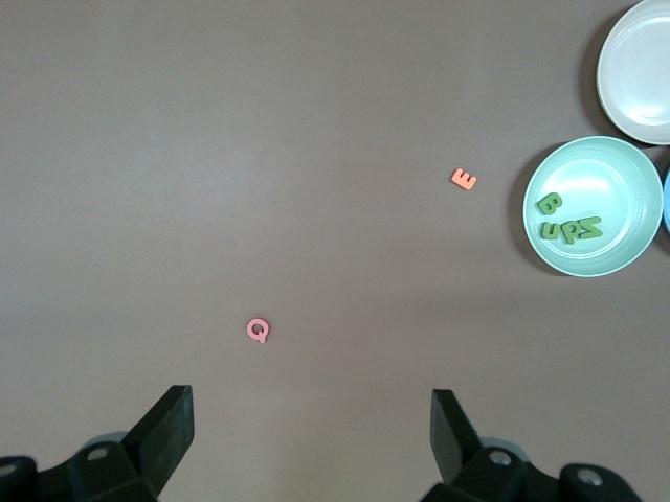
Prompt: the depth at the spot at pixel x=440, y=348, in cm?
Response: 62.6 centimeters

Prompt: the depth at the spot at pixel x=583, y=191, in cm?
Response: 58.9 centimeters

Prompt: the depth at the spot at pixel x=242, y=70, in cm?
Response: 57.6 centimeters

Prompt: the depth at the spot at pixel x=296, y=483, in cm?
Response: 65.6 centimeters

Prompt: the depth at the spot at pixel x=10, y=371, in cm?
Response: 63.5 centimeters

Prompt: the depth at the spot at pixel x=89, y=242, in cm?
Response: 60.8 centimeters

